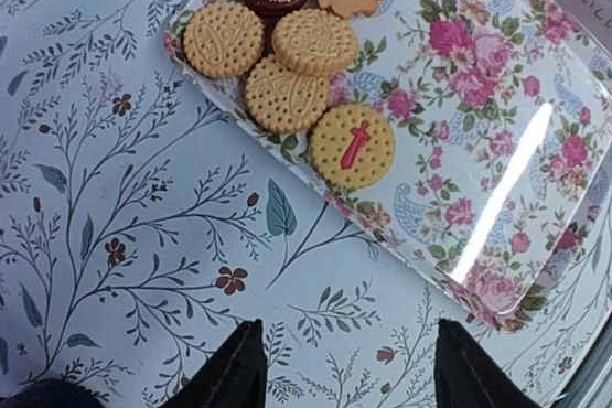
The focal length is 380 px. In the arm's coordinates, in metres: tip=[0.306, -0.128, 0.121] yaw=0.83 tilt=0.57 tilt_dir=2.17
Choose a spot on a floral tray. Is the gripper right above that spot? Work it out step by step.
Floral tray: pixel (513, 135)
Going straight down, the gripper lands at: (321, 261)
Offset right in the picture ≈ 0.126 m
Offset up in the picture ≈ 0.076 m
Picture right, in the arm's axes = (cos(yaw), sin(yaw)) = (cos(0.83), sin(0.83)) = (0.675, 0.738)
Picture up, in the arm's axes = (-sin(yaw), cos(yaw)) = (-0.738, 0.675)
Move = offset right * picture right + offset up * picture up = 0.126 * (0.675, 0.738) + 0.076 * (-0.738, 0.675) = (0.029, 0.144) m
Goal = tip + move = (0.306, -0.128) + (0.029, 0.144) = (0.335, 0.016) m
Distance to move = sqrt(0.029^2 + 0.144^2) = 0.147 m
Lined up (within 0.02 m)? 0.147 >= 0.02, so no
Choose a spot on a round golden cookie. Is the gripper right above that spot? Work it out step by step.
Round golden cookie: pixel (224, 35)
Going straight down, the gripper lands at: (321, 261)
Offset right in the picture ≈ -0.058 m
Offset up in the picture ≈ 0.130 m
Picture right, in the arm's axes = (cos(yaw), sin(yaw)) = (cos(0.83), sin(0.83)) = (0.675, 0.738)
Picture up, in the arm's axes = (-sin(yaw), cos(yaw)) = (-0.738, 0.675)
Move = offset right * picture right + offset up * picture up = -0.058 * (0.675, 0.738) + 0.130 * (-0.738, 0.675) = (-0.135, 0.045) m
Goal = tip + move = (0.306, -0.128) + (-0.135, 0.045) = (0.171, -0.083) m
Distance to move = sqrt((-0.135)^2 + 0.045^2) = 0.142 m
Lined up (within 0.02 m)? 0.142 >= 0.02, so no
